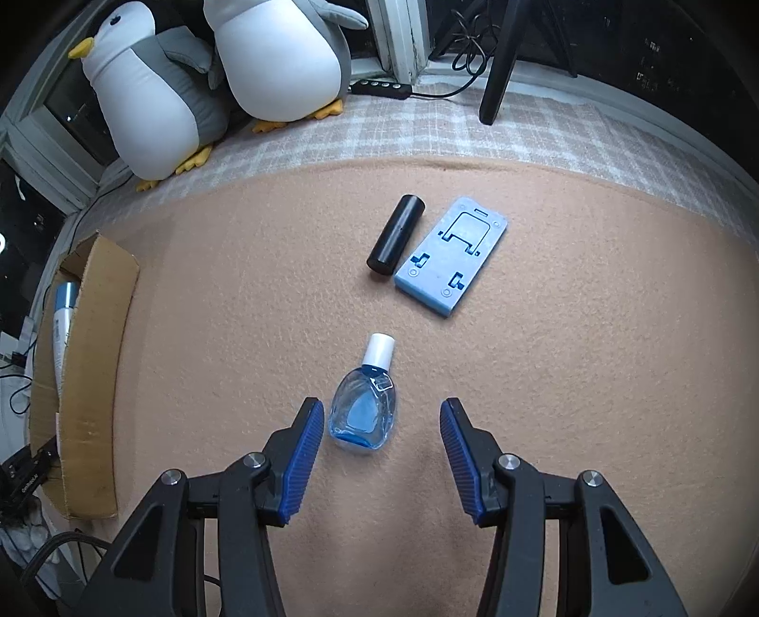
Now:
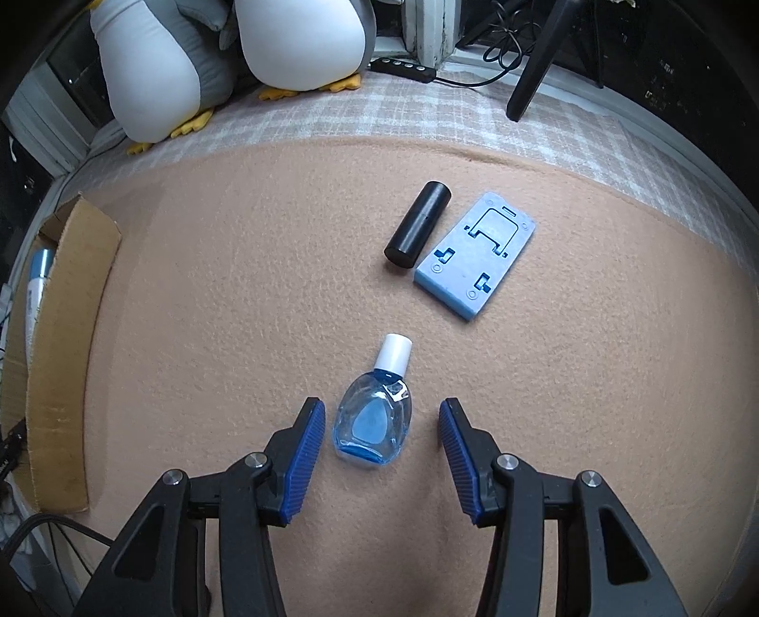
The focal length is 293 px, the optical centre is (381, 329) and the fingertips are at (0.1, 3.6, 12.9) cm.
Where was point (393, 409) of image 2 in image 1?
[379, 399]
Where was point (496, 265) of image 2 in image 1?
[469, 264]
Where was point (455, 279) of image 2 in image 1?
[430, 280]
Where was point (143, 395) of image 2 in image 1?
[168, 405]
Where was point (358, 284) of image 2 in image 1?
[347, 293]
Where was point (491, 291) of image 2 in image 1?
[465, 288]
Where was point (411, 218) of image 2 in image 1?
[388, 231]
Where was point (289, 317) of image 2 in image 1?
[290, 327]
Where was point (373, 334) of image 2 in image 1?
[361, 336]
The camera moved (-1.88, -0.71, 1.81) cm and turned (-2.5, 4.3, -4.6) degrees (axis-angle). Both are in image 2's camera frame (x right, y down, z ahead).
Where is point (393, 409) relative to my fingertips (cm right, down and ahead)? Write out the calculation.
In image 1: (379, 399)
Lens distortion: small
Without the rotation = (379, 399) rotated by (2.5, -4.3, 4.6) degrees = (352, 385)
Shift in x = 352 − 393 = -41 px
Pixels from centre = 352 − 381 = -29 px
Depth = (focal length × move right − pixels from centre × move ahead) ÷ shift = (293 × (-1.88) − (-29) × 1.81) ÷ (-41) = (-550.84 − (-52.49)) ÷ (-41) = -498.35 ÷ (-41) = 12.2 cm
Right of the camera = (x − centre x) × depth ÷ focal length = (393 − 381) × 12.2 ÷ 293 = 0.5 cm
Down from the camera = (y − centre y) × depth ÷ focal length = (409 − 329) × 12.2 ÷ 293 = 3.3 cm
From the fingertips = (right, down, depth) − fingertips = (0.5, 3.3, 12.2) − (0.1, 3.6, 12.9) = (0.4, -0.3, -0.7) cm
Would the fingertips close on that exact spot? yes
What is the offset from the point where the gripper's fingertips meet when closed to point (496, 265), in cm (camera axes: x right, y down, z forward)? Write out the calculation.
In image 1: (469, 264)
Lens distortion: too large to triangulate
Estimated depth ≈ 14.0 cm
Right of the camera ≈ 5.9 cm
Down from the camera ≈ -3.3 cm
From the fingertips = (right, down, depth) − fingertips = (5.9, -3.3, 14.0) − (0.1, 3.6, 12.9) = (5.8, -6.9, 1.1) cm
Would the fingertips close on that exact spot? no
